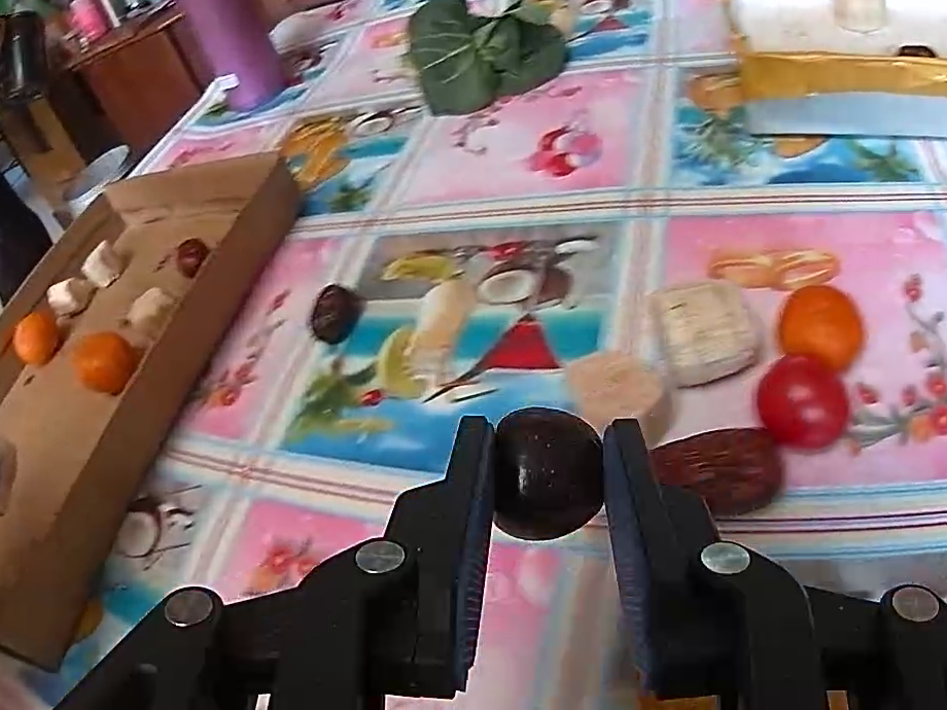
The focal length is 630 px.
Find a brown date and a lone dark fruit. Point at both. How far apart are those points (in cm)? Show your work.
Brown date: pixel (722, 469), depth ≈ 16.8 cm
Lone dark fruit: pixel (332, 313), depth ≈ 26.7 cm
Difference in the image plane ≈ 14.7 cm
Depth difference = 26.7 − 16.8 = 9.9 cm
Total distance = √(difference in the image plane² + depth difference²) = √(14.7² + 9.9²) = 17.7 cm
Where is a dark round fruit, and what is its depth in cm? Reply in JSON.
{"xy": [549, 472], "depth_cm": 11.2}
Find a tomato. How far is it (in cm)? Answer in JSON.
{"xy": [801, 400], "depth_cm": 17.4}
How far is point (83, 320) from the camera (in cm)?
33.8
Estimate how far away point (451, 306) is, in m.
0.271
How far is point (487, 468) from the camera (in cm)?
10.5
